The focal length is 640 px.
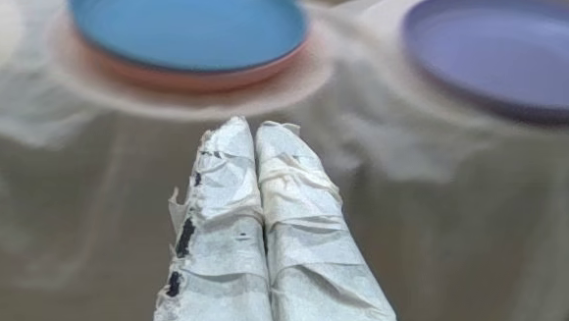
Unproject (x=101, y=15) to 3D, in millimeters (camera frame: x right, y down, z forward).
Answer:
(-151, -120, 516)

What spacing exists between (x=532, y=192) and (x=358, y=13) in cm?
23.0

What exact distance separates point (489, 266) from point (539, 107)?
0.13 meters

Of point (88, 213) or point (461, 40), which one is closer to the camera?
point (88, 213)

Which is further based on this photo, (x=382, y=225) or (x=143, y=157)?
(x=382, y=225)

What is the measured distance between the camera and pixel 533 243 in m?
0.51

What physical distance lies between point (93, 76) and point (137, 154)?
7.7cm

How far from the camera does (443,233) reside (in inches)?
19.55

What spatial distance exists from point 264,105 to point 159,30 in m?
0.13

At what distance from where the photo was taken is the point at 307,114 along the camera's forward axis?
0.48 meters

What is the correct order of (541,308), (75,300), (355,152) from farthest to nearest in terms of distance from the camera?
(541,308)
(355,152)
(75,300)

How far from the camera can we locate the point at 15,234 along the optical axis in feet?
1.36

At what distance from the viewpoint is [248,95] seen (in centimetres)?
47.4

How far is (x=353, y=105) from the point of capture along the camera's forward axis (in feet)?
1.67

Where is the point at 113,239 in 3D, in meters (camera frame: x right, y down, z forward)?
(-0.119, 0.054, 0.431)

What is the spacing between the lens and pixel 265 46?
524 millimetres

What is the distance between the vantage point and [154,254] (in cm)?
43.9

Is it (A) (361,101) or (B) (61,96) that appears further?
(A) (361,101)

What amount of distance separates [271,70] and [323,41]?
9.2cm

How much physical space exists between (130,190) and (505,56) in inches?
13.55

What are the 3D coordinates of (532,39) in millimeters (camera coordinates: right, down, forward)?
(217, -107, 604)

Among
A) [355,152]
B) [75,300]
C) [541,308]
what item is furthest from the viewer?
[541,308]

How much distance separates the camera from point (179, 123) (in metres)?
0.43
